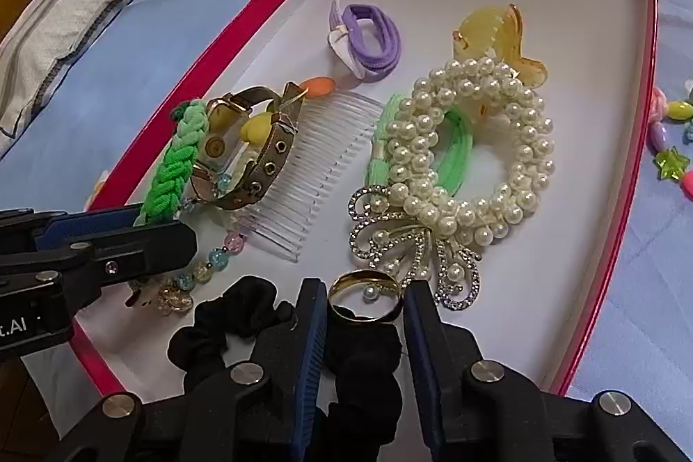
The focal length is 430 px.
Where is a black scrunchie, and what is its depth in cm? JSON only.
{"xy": [364, 355], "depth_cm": 11.4}
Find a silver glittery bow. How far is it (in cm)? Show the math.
Position in the image: (403, 242)
Opposite edges: (348, 205), (474, 298)
Size in the image = √((474 − 348)² + (298 − 205)²) = 157 px
Actual size ≈ 5.3 cm
Depth = focal length × actual size / size in the image = 430 × 5.3 / 157 = 14.5 cm
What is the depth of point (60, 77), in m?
0.400
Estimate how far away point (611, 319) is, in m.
0.109
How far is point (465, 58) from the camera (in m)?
0.144
